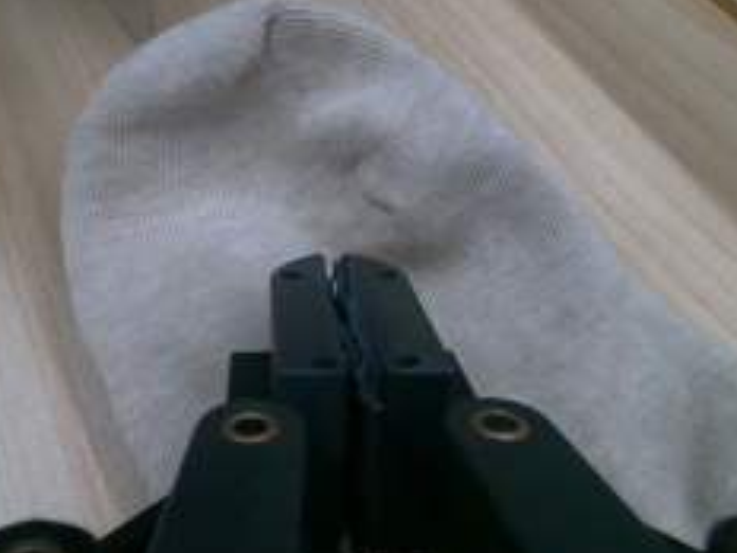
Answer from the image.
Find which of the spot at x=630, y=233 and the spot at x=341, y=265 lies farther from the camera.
The spot at x=630, y=233.

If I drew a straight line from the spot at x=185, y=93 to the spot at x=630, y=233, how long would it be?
86 millimetres.

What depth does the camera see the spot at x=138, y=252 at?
102 millimetres.

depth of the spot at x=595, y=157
145 millimetres.

